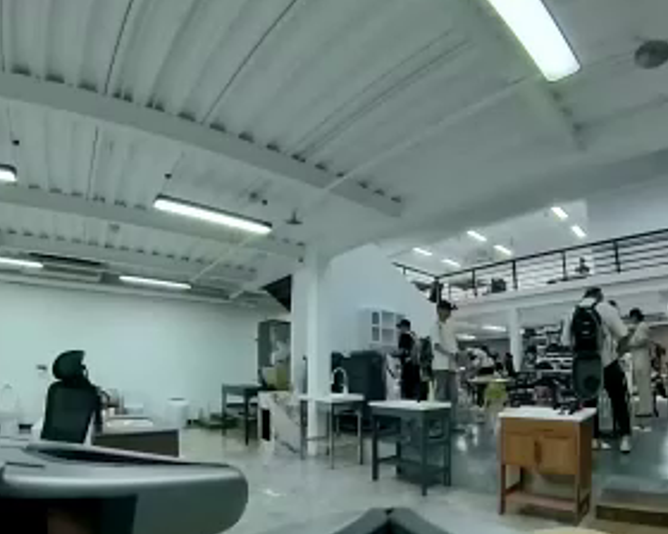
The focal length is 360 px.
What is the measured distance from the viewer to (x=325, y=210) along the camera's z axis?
420.0 cm

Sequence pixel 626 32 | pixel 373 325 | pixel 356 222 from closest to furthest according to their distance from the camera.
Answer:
pixel 626 32
pixel 356 222
pixel 373 325

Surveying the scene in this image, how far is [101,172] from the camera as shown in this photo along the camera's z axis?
3292 millimetres

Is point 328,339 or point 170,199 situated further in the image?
point 328,339

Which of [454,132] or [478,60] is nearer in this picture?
[478,60]

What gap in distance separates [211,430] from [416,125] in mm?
5812

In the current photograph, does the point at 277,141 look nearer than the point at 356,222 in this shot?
Yes

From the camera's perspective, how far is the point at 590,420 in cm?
191.5

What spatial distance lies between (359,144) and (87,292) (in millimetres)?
5443

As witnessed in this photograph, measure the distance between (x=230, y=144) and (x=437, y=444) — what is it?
3100mm

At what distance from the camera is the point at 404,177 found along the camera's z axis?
3.42 m

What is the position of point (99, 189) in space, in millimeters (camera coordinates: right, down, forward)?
(-2488, -878, 3607)

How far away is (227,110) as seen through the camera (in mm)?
2586

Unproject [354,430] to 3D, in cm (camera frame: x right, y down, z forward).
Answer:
(22.1, 203.1, 418.7)

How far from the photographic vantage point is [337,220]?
446.3 cm

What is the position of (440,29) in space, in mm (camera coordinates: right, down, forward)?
(542, -1339, 1822)

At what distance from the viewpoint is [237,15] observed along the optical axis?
1810 millimetres

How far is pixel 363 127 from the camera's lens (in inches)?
107.85

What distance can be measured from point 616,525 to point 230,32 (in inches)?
144.56

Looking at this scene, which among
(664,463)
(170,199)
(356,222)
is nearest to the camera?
(664,463)

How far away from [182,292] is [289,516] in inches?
197.19

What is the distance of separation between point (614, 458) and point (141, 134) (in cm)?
450.4

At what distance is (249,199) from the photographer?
12.922ft
